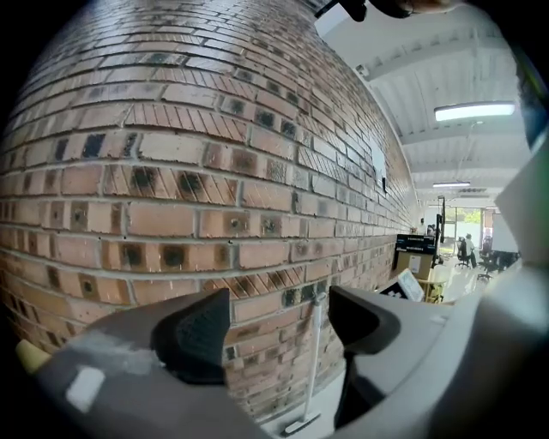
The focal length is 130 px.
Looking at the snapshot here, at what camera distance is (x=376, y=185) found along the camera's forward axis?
1.968 feet

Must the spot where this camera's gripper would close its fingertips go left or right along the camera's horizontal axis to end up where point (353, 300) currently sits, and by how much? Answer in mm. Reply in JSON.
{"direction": "right", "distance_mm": 34}

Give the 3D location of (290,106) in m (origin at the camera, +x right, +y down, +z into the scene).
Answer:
(0.032, -0.317, 0.282)

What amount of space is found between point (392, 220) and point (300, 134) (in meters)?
1.028

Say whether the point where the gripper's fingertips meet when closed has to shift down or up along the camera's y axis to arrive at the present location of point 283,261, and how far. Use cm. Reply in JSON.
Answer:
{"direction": "down", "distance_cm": 3.3}

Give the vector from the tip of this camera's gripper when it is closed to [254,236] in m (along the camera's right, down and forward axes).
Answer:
(-0.055, -0.028, 0.137)

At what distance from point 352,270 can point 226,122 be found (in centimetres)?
62.7

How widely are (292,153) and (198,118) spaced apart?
21.6 cm

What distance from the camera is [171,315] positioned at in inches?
1.54

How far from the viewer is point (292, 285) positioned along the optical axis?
302 mm

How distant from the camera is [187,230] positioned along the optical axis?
18.4cm

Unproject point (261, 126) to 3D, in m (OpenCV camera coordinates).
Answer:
(-0.038, -0.211, 0.243)

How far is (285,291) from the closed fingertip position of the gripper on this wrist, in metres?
0.213

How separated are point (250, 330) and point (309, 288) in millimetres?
186

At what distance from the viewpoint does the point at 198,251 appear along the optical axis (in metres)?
0.194

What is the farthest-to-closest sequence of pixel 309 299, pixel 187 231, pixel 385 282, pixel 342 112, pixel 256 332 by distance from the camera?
1. pixel 385 282
2. pixel 342 112
3. pixel 309 299
4. pixel 256 332
5. pixel 187 231

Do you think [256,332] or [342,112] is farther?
[342,112]

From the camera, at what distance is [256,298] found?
25.1 centimetres

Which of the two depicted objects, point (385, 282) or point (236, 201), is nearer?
point (236, 201)

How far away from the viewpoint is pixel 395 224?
92.3 cm

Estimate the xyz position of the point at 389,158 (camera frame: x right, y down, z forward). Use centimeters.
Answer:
(92.9, -54.8, 82.8)

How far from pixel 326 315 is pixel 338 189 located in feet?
1.460

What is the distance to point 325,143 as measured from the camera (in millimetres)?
357

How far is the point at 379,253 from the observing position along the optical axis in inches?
26.30

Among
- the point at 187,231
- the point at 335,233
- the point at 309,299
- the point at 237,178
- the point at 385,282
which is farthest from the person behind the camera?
the point at 385,282

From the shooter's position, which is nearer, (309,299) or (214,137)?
(214,137)

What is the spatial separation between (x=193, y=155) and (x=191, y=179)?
43 mm
